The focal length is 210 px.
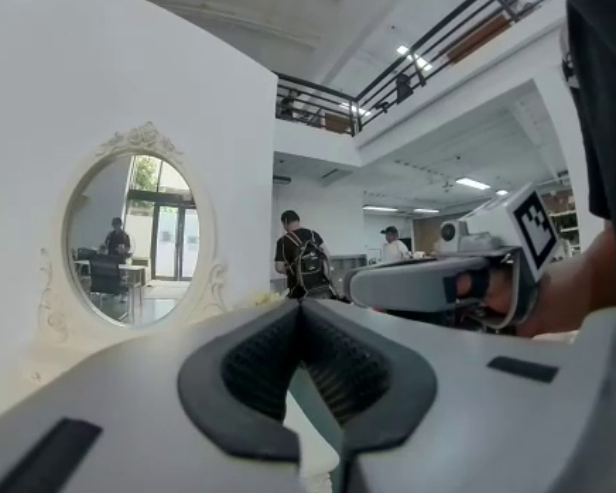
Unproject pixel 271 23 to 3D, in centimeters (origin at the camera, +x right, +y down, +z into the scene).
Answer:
(-69.4, -431.3, 271.9)

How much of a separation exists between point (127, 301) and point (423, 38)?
3.491 metres

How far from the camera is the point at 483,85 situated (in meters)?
1.220

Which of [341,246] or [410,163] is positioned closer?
[410,163]

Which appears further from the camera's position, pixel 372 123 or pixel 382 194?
pixel 382 194

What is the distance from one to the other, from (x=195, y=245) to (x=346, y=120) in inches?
132.75

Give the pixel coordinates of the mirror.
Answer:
[130,242]

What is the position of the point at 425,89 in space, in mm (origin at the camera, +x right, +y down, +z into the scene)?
(1310, -1626, 1729)

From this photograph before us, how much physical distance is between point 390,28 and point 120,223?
173.26 inches

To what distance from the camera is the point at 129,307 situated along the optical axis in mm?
569

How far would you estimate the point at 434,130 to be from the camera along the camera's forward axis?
6.080ft

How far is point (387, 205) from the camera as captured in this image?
15.272 ft

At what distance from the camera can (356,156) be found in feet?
9.752

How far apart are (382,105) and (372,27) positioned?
1354mm

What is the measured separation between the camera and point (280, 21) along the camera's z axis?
2.698 meters

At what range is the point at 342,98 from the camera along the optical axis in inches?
113.53

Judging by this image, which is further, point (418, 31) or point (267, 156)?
point (418, 31)

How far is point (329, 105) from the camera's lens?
292.9 cm
